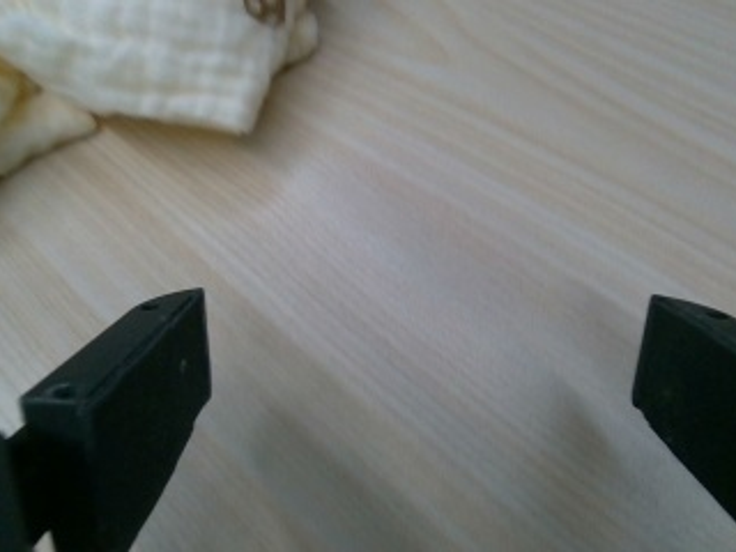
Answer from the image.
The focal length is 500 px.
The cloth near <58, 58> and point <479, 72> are 0.123 m apart.
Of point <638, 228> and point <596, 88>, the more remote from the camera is point <596, 88>.
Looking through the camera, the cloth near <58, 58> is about 0.130 m away.
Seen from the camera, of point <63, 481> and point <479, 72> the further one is point <479, 72>.
